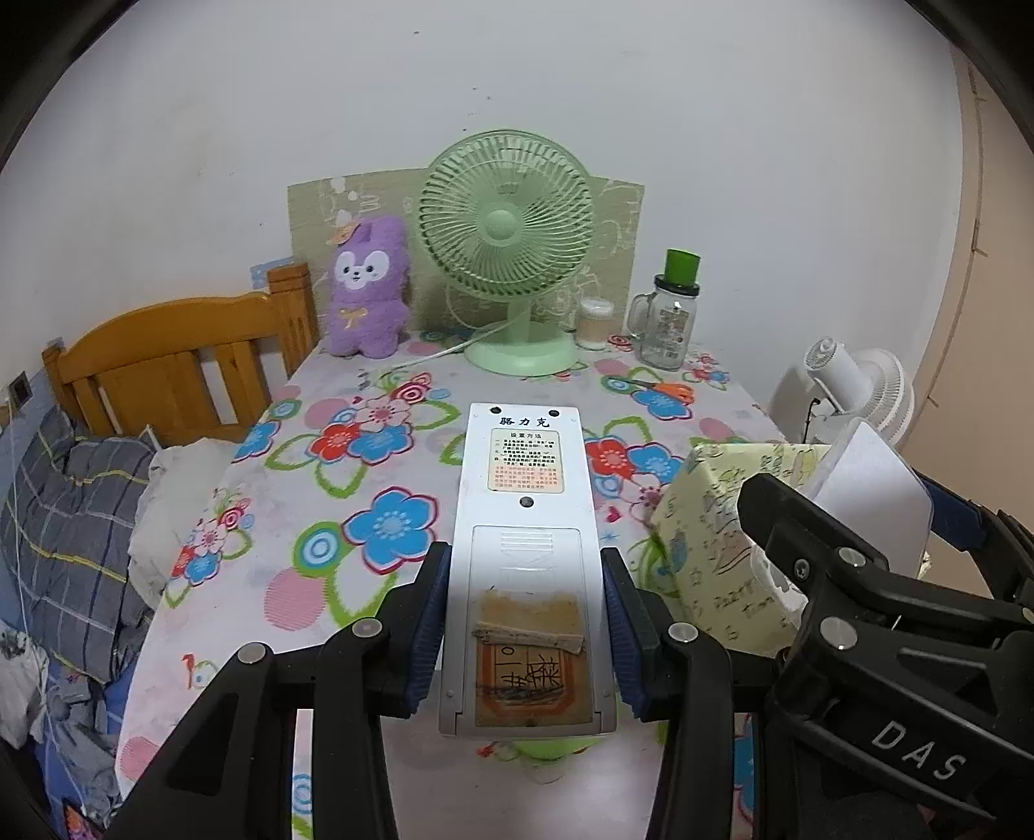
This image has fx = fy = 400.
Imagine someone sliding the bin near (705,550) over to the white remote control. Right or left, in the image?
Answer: left
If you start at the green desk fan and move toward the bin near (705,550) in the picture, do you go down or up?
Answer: down
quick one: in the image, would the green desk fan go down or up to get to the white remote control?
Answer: down
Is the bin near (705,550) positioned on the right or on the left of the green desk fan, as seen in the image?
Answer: right
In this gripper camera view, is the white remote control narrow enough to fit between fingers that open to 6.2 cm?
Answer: yep
